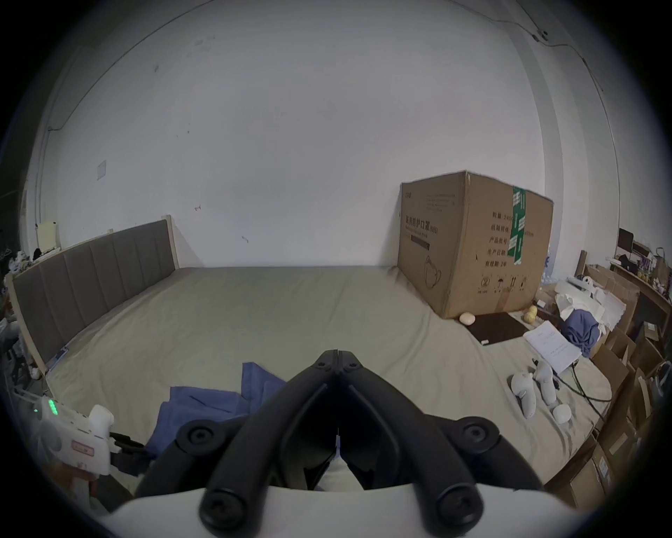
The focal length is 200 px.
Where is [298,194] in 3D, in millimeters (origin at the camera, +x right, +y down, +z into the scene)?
(-209, -415, 1041)

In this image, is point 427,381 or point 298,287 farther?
point 298,287

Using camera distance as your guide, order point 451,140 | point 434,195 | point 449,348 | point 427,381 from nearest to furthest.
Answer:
point 427,381 < point 449,348 < point 434,195 < point 451,140

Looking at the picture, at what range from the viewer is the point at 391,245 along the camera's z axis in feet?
3.76

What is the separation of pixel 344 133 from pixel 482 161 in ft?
2.97

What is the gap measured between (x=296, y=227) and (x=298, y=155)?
40.8 cm

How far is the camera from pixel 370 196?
105.2 cm

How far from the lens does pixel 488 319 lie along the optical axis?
573 mm

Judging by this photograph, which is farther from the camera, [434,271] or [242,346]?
[434,271]

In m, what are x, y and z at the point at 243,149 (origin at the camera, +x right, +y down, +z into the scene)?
(-0.531, -0.691, 0.937)

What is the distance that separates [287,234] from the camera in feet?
3.65

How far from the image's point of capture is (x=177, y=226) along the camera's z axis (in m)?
1.06

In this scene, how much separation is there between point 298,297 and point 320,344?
29.2cm

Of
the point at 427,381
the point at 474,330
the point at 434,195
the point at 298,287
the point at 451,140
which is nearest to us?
the point at 427,381

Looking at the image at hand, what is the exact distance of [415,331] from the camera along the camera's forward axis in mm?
549

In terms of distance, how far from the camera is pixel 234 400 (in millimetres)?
308

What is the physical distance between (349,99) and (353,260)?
95.4cm

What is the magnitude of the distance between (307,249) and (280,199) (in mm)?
326

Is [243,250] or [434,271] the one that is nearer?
[434,271]

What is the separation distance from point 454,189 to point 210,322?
0.90 meters

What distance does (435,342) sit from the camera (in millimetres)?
492

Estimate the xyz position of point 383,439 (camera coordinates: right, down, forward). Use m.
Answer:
(0.016, 0.058, 0.050)

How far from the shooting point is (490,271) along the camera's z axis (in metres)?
0.55
